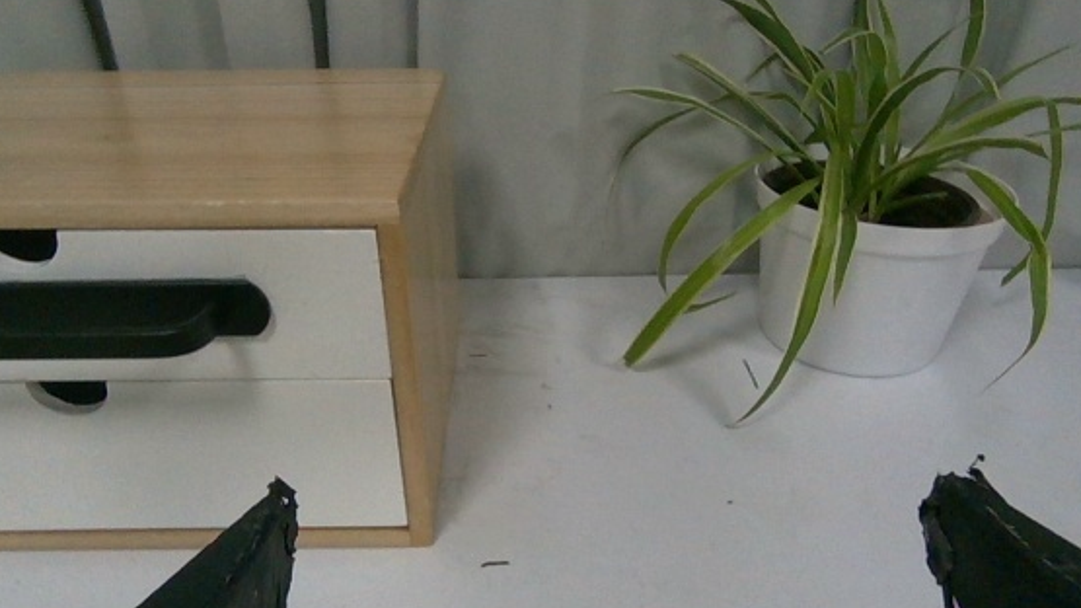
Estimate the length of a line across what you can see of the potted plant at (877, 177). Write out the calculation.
Physical size ≈ 27.9 cm
Edges: (870, 374), (884, 0)
Size in pixels = sqrt((884 - 870)^2 + (374 - 0)^2) = 374 px
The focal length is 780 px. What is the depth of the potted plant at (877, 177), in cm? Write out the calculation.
Distance = focal length * physical size / size in pixels = 780 * 27.9 / 374 = 58.2 cm
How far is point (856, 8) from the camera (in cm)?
59.9
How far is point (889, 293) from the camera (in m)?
0.531
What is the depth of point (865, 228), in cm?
50.8
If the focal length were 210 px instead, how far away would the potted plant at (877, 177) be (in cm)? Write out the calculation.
Distance = focal length * physical size / size in pixels = 210 * 27.9 / 374 = 15.7 cm
